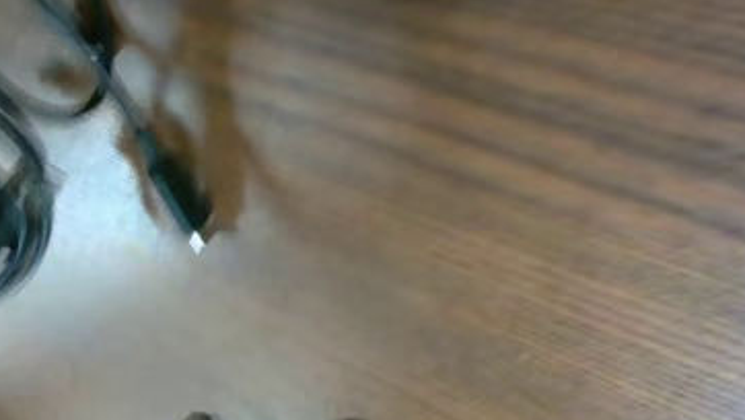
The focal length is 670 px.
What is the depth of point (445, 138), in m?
0.152
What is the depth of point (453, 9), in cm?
14.1
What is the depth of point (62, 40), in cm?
22.2
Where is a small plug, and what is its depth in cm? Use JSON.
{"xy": [186, 198], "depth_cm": 21.3}
